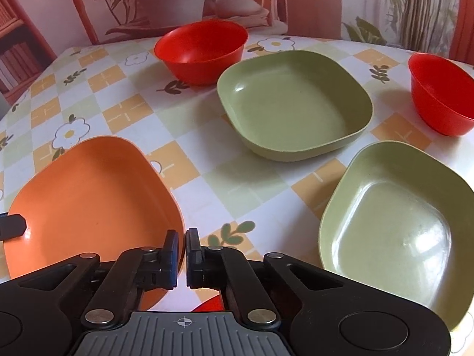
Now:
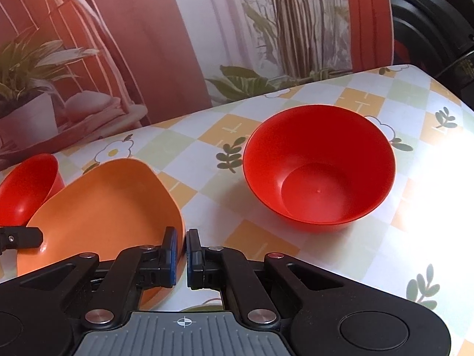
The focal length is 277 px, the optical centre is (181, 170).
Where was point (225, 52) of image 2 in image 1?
[363, 8]
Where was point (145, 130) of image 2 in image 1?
[301, 38]
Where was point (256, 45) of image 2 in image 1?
[386, 12]
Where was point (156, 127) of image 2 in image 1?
[311, 38]
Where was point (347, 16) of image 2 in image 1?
[455, 21]
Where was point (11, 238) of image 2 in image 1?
moved
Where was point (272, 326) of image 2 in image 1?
on the gripper
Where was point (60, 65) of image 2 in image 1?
out of view
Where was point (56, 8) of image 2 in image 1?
out of view
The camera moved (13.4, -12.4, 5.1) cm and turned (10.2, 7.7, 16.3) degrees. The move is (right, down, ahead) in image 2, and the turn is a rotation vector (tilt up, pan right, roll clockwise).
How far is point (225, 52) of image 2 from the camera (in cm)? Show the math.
Same point in image 1: (363, 8)
Lens distortion: too large to triangulate
Estimated depth ≈ 42.6 cm
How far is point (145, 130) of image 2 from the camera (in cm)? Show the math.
Same point in image 1: (301, 38)
Lens distortion: too large to triangulate
Estimated depth ≈ 38.0 cm
